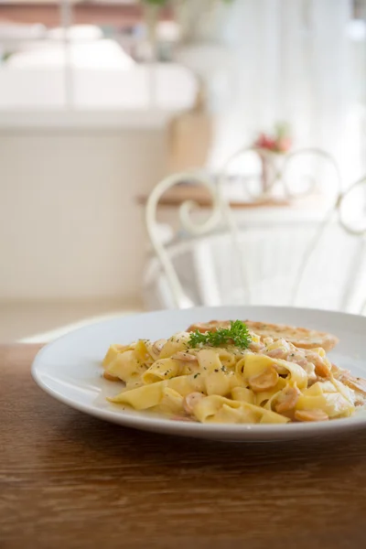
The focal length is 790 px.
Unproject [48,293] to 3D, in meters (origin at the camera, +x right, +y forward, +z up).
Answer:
(-0.81, 4.77, -0.11)

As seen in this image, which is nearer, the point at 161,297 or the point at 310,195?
the point at 161,297

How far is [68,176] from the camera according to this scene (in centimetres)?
464

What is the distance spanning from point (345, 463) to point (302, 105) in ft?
13.1

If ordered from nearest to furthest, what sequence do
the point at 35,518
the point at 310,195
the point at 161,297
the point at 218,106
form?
the point at 35,518 < the point at 161,297 < the point at 310,195 < the point at 218,106

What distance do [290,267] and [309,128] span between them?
2.31m

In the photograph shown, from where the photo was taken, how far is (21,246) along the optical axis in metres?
4.71

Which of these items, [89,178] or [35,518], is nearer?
[35,518]

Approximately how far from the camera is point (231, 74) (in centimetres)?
457

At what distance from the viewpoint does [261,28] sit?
4531 millimetres

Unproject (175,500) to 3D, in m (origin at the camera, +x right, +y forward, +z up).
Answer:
(-0.01, 0.61, -0.17)

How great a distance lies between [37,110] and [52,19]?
0.58 metres

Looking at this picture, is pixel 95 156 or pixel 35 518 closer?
pixel 35 518

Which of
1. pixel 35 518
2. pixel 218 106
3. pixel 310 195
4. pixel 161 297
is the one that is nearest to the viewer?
pixel 35 518

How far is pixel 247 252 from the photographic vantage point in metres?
2.24

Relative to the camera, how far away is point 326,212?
3008mm

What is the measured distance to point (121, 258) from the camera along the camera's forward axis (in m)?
4.74

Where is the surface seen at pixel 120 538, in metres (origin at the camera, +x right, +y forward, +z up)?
(-0.04, 0.56, -0.19)

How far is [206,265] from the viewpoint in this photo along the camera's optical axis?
88.0 inches

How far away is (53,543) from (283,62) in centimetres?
426

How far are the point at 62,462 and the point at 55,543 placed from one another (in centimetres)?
15

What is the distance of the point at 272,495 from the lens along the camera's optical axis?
2.04 ft

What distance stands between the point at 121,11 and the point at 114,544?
4.68 metres
